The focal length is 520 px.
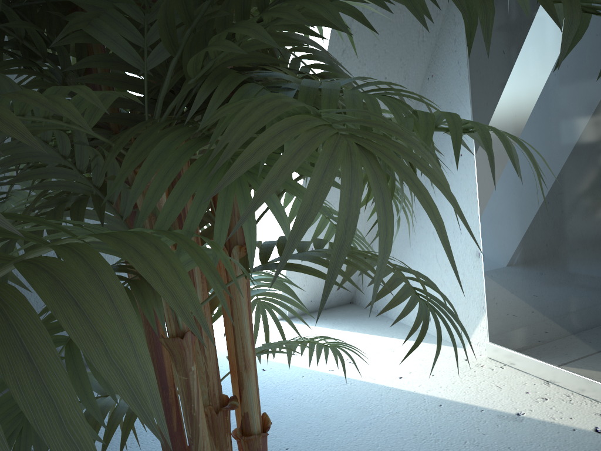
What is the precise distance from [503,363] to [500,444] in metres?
0.53

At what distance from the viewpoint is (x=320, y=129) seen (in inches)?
9.4

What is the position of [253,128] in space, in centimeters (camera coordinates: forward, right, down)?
(24, -2, -4)

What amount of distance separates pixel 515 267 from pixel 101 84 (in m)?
1.54

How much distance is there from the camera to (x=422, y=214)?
6.98 feet

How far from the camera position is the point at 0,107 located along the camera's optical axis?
22 cm

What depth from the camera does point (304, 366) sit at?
2002 millimetres

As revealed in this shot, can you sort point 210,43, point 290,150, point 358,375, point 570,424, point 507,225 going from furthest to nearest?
point 358,375, point 507,225, point 570,424, point 210,43, point 290,150

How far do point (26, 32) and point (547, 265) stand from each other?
1.51 m

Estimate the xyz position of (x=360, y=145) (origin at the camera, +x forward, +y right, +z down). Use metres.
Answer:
(0.24, 0.03, -0.04)

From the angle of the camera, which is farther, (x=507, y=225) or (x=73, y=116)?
(x=507, y=225)

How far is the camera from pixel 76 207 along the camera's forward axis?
47 centimetres

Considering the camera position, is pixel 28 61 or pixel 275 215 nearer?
pixel 275 215

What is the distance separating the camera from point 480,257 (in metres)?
1.85

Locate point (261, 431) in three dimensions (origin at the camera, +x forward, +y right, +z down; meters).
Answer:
(0.59, -0.04, 0.23)

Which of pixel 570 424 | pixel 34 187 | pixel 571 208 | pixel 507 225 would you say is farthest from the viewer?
pixel 507 225

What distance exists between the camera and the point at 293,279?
248cm

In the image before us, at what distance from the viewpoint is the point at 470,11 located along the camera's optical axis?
1.25ft

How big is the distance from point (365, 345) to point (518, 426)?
2.65 feet

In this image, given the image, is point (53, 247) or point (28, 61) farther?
point (28, 61)

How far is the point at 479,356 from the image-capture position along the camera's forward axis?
191 centimetres

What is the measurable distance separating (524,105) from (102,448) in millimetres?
1502

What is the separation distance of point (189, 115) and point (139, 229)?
0.12m
